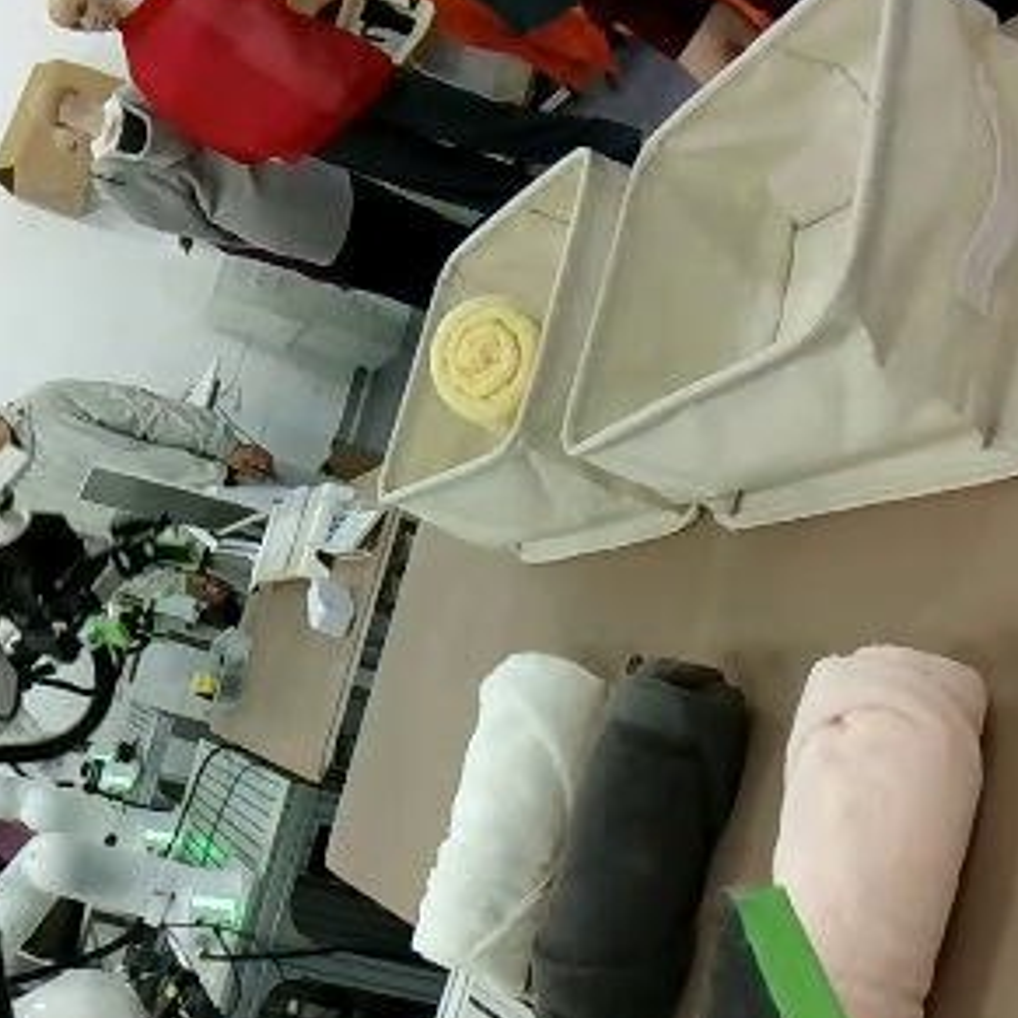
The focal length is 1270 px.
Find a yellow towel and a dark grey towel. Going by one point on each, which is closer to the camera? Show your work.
Yellow towel: pixel (488, 337), depth ~ 77.5 cm
Dark grey towel: pixel (655, 792), depth ~ 62.9 cm
Depths: 62.9 < 77.5
Closer: dark grey towel
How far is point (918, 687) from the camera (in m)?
0.473
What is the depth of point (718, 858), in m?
0.648
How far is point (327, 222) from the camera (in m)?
3.537
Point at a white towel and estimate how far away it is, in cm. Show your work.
Pixel: (488, 883)
Opposite edges: (466, 969), (552, 658)
Size in pixels = sqrt((552 - 466)**2 + (969 - 658)**2) = 323 px
True size ~ 20.2 cm
Distance from the camera = focal length * true size / size in pixels = 1270 * 20.2 / 323 = 79.4 cm
